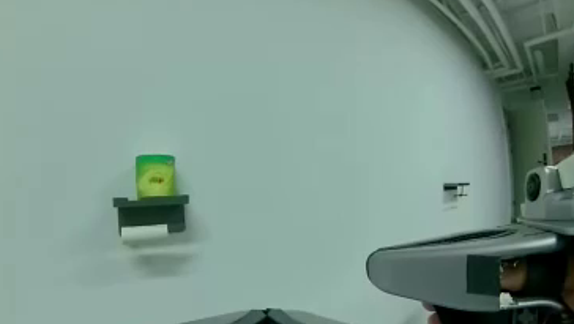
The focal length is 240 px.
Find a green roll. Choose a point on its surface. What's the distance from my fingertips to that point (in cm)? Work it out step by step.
Where the fingertips would meet: at (284, 298), depth ≈ 11.0 cm
Green roll: at (153, 169), depth ≈ 50.1 cm
Forward = object depth − fingertip depth = 50.1 − 11.0 = 39.1 cm
Right of the fingertips ≈ -26.3 cm
Down from the fingertips ≈ -9.6 cm
Straight-line distance = √(forward² + right² + down²) = √(39.1² + (-26.3)² + (-9.6)²) = 48.1 cm
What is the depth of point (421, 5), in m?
1.314
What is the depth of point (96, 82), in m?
0.505
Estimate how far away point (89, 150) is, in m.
0.504
